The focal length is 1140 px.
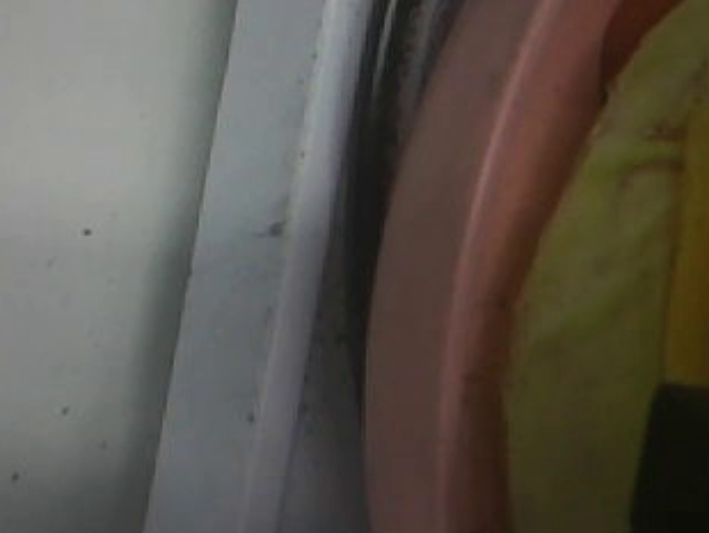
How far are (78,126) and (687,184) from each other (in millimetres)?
102

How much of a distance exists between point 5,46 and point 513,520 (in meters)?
0.11

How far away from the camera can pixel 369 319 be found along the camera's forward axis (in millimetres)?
180

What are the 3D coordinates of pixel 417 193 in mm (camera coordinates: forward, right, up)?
(160, 9, 10)

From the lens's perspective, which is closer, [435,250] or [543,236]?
[435,250]

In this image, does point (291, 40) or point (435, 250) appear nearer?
point (435, 250)

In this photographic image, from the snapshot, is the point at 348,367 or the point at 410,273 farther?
the point at 348,367

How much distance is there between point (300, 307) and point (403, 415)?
0.085 ft

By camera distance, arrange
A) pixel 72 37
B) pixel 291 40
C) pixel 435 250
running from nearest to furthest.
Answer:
pixel 435 250, pixel 291 40, pixel 72 37

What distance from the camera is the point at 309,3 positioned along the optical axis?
17.0cm

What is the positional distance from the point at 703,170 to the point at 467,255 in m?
0.05

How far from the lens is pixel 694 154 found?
176 millimetres

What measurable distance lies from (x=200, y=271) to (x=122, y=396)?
38 mm

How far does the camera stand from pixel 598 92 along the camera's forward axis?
7.02 inches

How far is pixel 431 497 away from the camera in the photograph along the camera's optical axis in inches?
5.89

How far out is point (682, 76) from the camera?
177mm

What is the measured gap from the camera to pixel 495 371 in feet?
0.56

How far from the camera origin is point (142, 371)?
0.21 meters

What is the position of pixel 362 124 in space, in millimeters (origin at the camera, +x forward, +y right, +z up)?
(173, 1, 22)

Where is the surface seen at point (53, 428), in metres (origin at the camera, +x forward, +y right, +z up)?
(0.206, -0.054, -0.029)

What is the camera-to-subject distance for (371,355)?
167mm

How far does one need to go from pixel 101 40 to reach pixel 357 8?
54 millimetres

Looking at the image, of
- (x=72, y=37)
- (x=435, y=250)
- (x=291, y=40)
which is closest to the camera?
(x=435, y=250)
